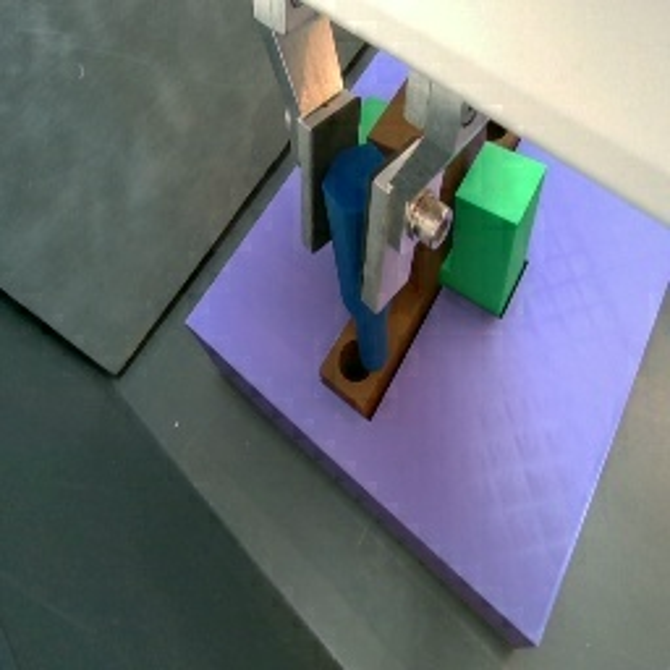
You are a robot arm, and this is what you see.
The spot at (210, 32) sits 0.356 metres from the camera.
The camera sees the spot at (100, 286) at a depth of 0.322 metres.
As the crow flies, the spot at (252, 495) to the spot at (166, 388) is 0.103 metres.
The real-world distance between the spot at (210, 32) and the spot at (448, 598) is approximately 0.375 metres.
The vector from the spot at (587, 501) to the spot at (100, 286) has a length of 0.337 metres.
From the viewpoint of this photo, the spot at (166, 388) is 0.319 metres away.
